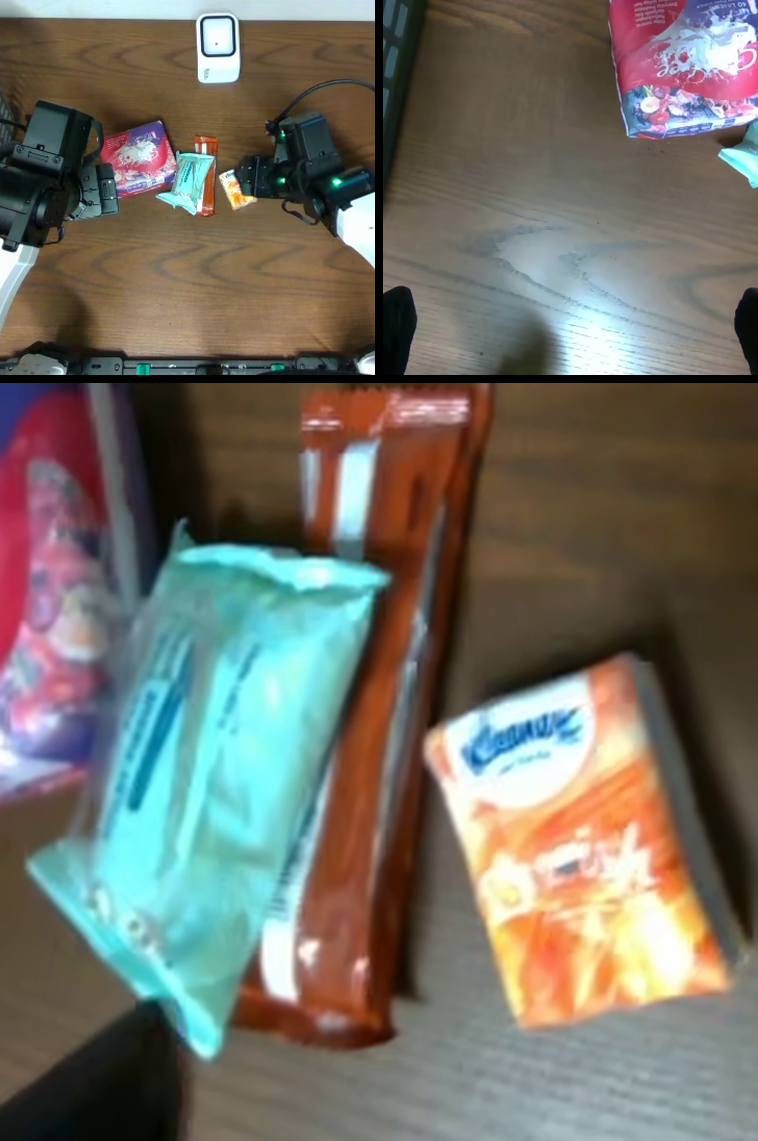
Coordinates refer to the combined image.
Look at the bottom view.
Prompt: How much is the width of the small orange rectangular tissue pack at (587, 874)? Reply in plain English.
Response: Around 2.1 inches, I'd say.

